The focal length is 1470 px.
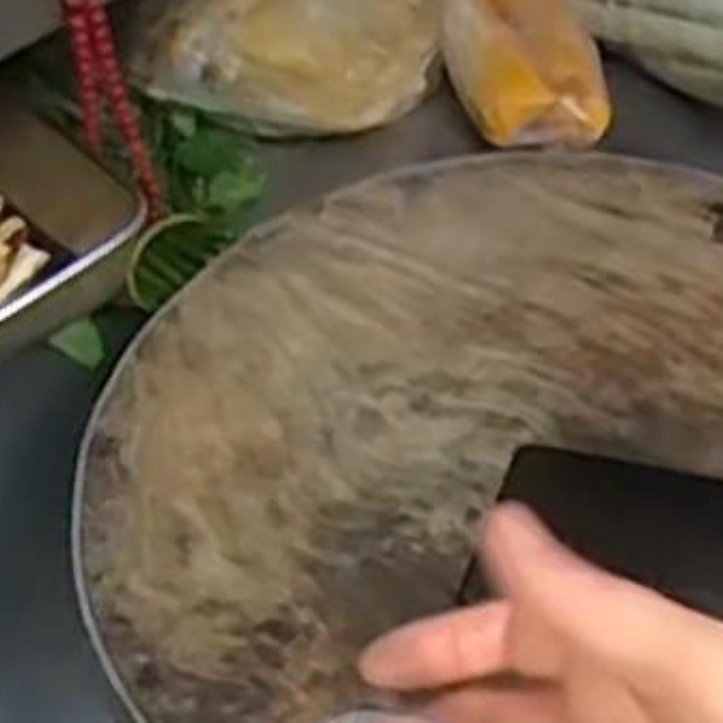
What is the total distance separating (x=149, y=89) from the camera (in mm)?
934

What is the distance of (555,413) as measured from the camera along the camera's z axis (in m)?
0.709

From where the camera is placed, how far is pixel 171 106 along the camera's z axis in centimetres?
94.1

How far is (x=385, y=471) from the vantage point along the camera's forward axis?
2.258 feet

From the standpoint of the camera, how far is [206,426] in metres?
0.706

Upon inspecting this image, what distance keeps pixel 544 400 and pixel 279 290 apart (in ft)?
0.509

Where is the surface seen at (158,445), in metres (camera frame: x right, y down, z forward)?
(-0.095, 0.040, 0.700)

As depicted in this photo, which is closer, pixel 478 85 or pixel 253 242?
pixel 253 242

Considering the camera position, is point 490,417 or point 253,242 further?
point 253,242

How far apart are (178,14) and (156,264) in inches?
7.74

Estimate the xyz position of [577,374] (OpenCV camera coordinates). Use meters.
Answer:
(0.106, 0.006, 0.722)

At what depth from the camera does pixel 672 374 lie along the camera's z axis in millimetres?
724

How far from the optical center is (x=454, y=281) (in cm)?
77.2

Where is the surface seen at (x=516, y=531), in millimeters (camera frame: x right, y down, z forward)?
(37, 41, 352)

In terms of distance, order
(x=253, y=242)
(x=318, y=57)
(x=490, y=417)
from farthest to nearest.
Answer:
(x=318, y=57)
(x=253, y=242)
(x=490, y=417)

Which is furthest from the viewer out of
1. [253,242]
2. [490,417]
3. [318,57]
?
[318,57]

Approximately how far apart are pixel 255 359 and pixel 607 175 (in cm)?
23.6

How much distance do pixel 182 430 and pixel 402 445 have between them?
10.5cm

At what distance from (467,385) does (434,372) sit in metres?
0.018

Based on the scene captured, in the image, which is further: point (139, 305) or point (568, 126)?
point (568, 126)

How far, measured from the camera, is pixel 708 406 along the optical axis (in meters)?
0.712

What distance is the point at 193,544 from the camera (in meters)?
0.663

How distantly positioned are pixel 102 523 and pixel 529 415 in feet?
0.677
